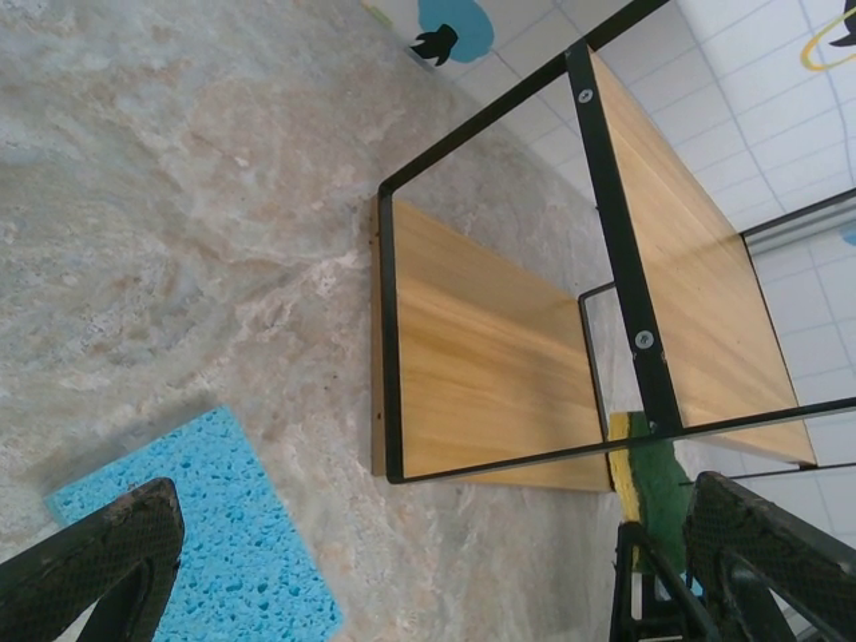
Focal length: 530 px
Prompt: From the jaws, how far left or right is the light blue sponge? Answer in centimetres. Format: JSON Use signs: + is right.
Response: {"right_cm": -7.8}

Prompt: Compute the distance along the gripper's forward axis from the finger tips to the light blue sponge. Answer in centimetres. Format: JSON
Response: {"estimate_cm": 7.7}

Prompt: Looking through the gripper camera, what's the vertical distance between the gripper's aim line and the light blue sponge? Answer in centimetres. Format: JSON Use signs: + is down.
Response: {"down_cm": 12.9}

